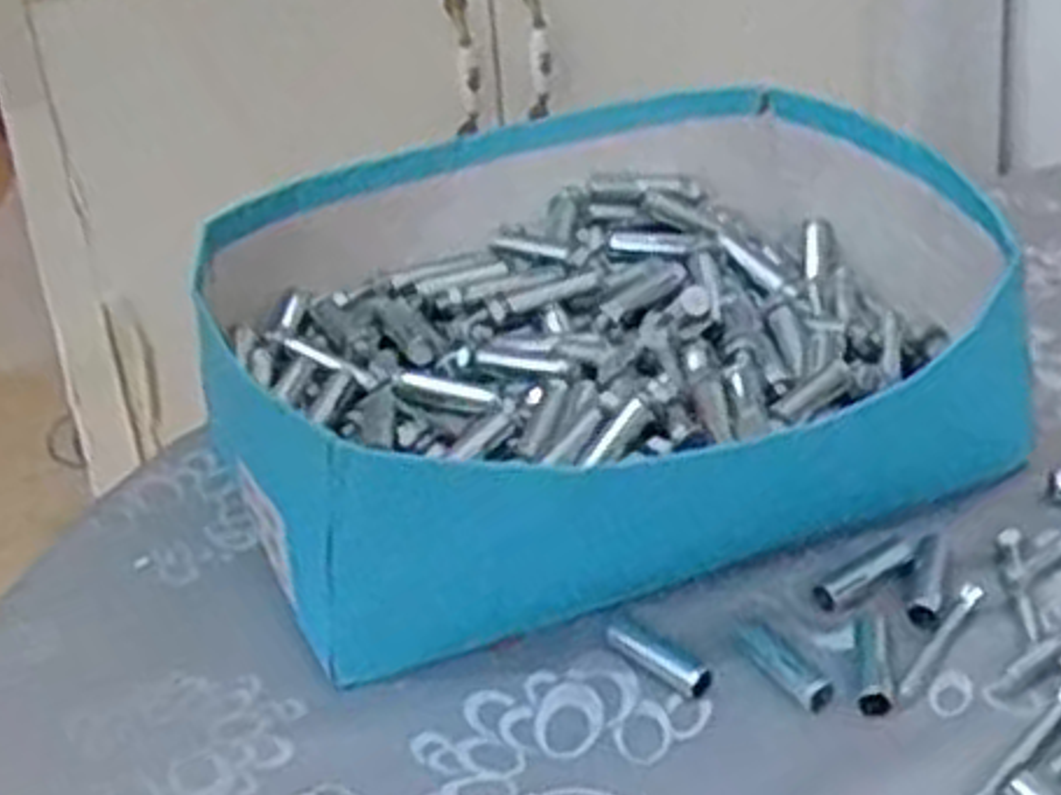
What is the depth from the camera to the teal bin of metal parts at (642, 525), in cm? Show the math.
Edges: (224, 462), (1003, 213)
True span across the view ≈ 32.3 cm
Apparent span = √((1003 - 224)² + (462 - 213)²) = 818 px
Focal length ≈ 1560 px
Distance = focal length · true span / apparent span = 1560 · 32.3 / 818 = 61.6 cm
